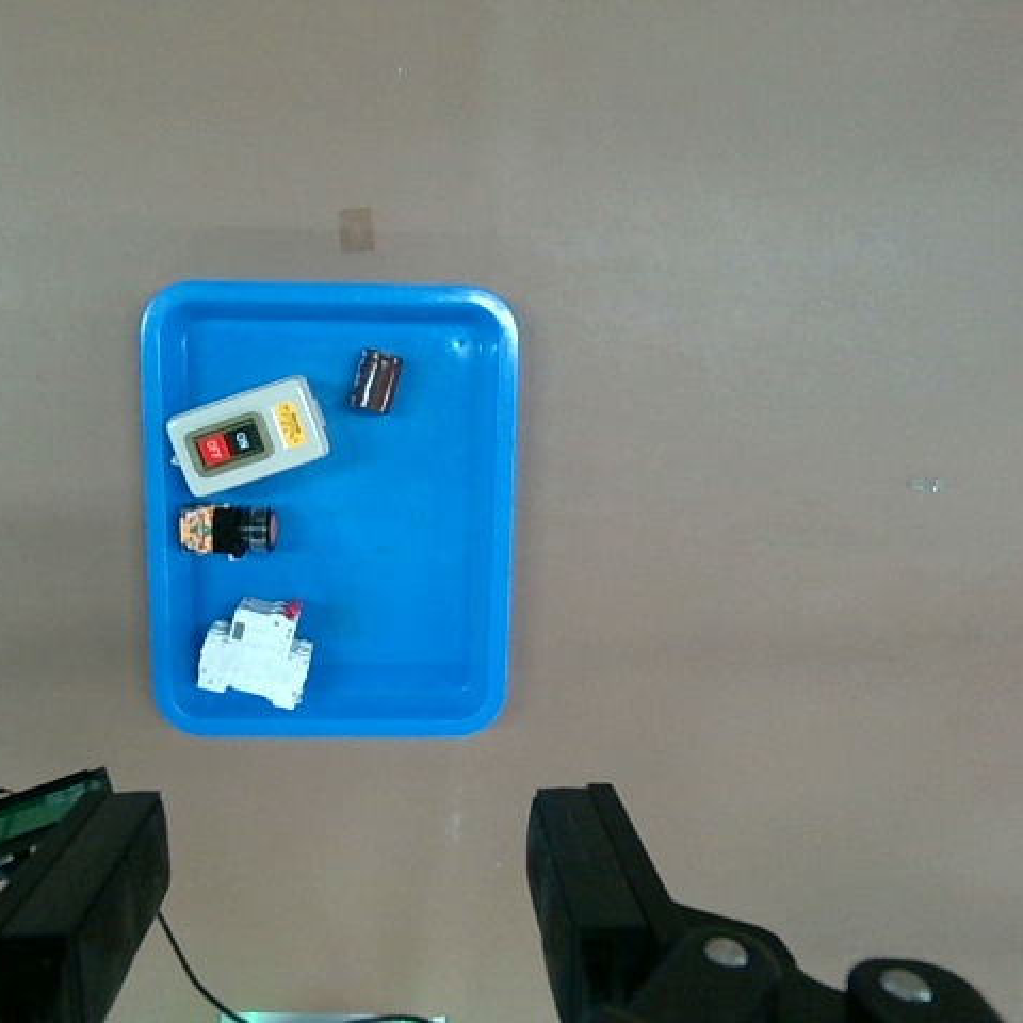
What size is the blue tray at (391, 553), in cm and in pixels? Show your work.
Physical size ≈ 32.8 cm
Opposite edges: (323, 734), (330, 285)
Size in pixels = sqrt((330 - 323)^2 + (734 - 285)^2) = 449 px
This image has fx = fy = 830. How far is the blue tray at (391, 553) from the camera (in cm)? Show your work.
Distance = focal length * physical size / size in pixels = 830 * 32.8 / 449 = 60.6 cm
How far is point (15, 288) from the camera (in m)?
0.59
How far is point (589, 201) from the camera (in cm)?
59.3
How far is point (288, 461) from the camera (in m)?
0.57
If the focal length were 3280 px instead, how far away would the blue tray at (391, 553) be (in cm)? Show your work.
Distance = focal length * physical size / size in pixels = 3280 * 32.8 / 449 = 239.6 cm
